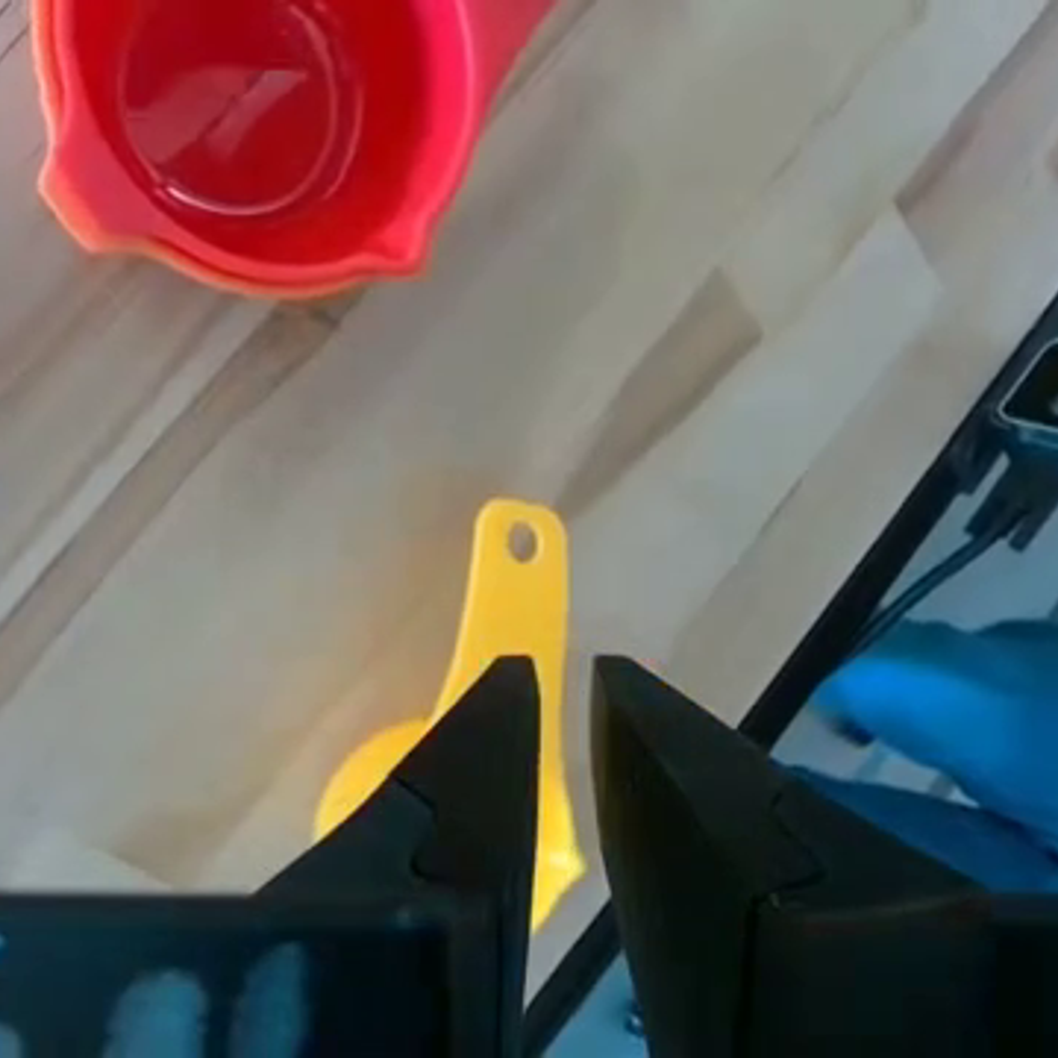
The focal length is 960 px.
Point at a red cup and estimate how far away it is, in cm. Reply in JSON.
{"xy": [265, 121], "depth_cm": 22.0}
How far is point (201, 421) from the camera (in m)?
0.240
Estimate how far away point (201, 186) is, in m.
0.218
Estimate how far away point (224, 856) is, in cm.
27.2
